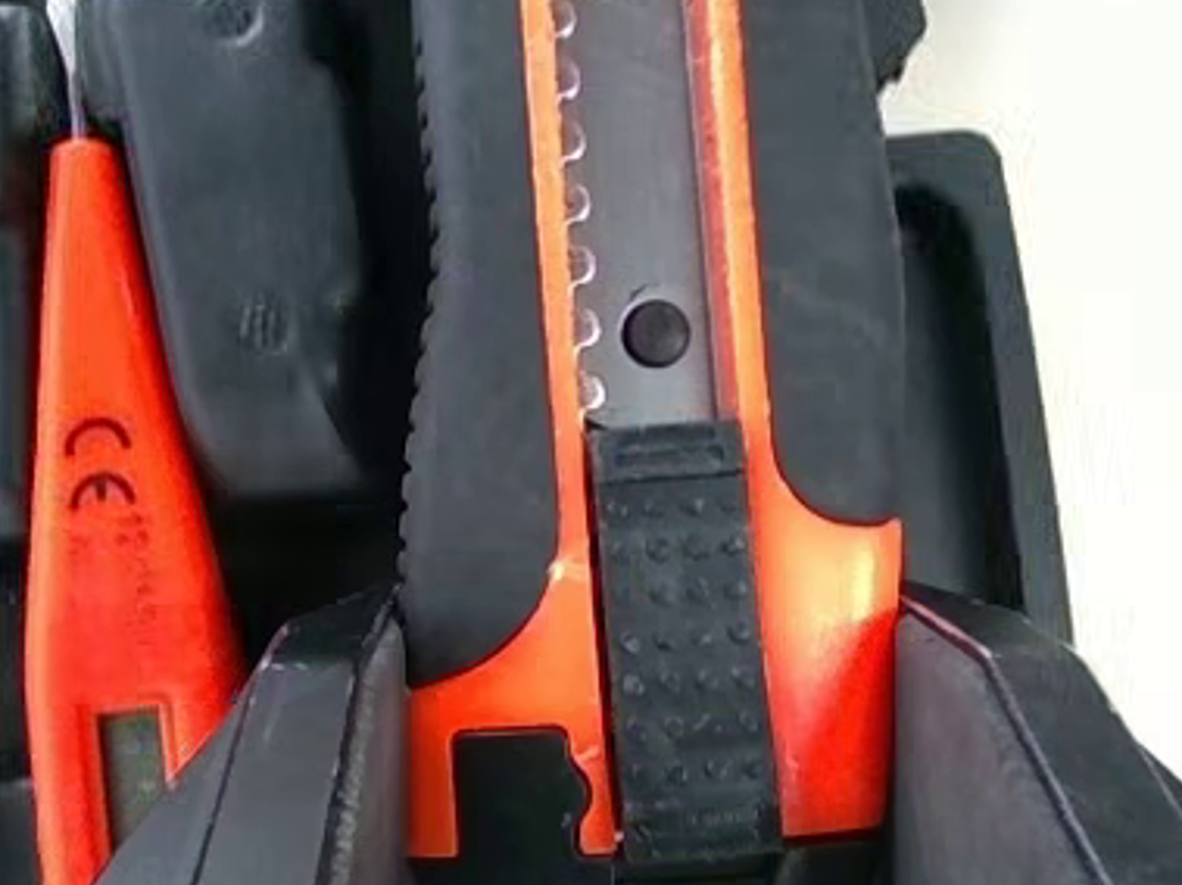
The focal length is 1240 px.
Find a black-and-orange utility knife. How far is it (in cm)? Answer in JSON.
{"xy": [644, 275], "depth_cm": 8.7}
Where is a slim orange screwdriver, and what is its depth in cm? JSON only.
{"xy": [116, 490], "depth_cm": 10.4}
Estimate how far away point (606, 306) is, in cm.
8.7
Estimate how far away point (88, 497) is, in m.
0.104
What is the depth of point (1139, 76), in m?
0.136
